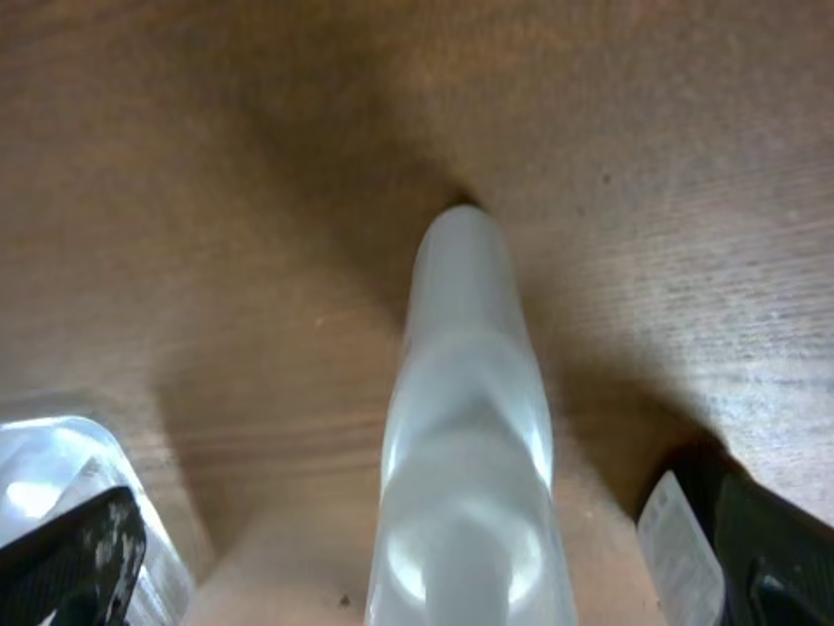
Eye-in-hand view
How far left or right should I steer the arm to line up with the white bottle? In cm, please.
right: 0.9 centimetres

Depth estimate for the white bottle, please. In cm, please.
roughly 8.3 centimetres

